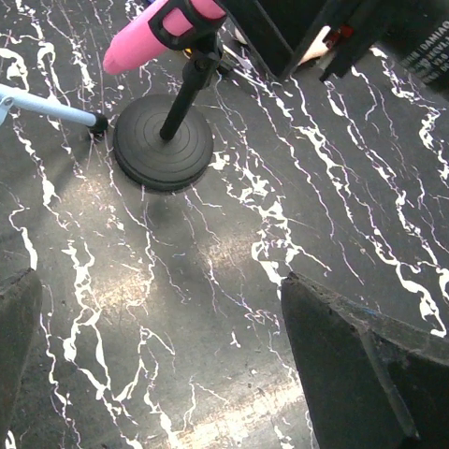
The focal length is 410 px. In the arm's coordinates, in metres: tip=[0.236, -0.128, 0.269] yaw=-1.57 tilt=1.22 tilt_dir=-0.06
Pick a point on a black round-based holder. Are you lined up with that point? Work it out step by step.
Black round-based holder: pixel (161, 133)
Going straight down, the gripper lands at: (122, 335)
Error right in the image ≈ 0.033 m
Error up in the image ≈ 0.207 m
Image right, in the arm's axes = (cos(yaw), sin(yaw)) = (cos(-1.57), sin(-1.57)) = (0.001, -1.000)
Image up, in the arm's axes = (-sin(yaw), cos(yaw)) = (1.000, 0.001)
Move = error right × image right + error up × image up = 0.033 × (0.001, -1.000) + 0.207 × (1.000, 0.001) = (0.207, -0.033) m
Goal = tip + move = (0.236, -0.128) + (0.207, -0.033) = (0.443, -0.161) m
Length of the move = √(0.207² + (-0.033)²) = 0.210 m
Lined up (within 0.02 m)? 0.210 ≥ 0.02, so no
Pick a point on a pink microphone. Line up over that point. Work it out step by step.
Pink microphone: pixel (137, 47)
Going straight down, the gripper lands at: (122, 335)
Error right in the image ≈ -0.005 m, ignoring height (the point only appears right of the landing spot because of the viewpoint)
Error up in the image ≈ 0.184 m
Image right, in the arm's axes = (cos(yaw), sin(yaw)) = (cos(-1.57), sin(-1.57)) = (0.001, -1.000)
Image up, in the arm's axes = (-sin(yaw), cos(yaw)) = (1.000, 0.001)
Move = error right × image right + error up × image up = -0.005 × (0.001, -1.000) + 0.184 × (1.000, 0.001) = (0.184, 0.005) m
Goal = tip + move = (0.236, -0.128) + (0.184, 0.005) = (0.420, -0.123) m
Length of the move = √(0.184² + 0.005²) = 0.184 m
Lined up before the move (within 0.02 m)? 0.184 ≥ 0.02, so no
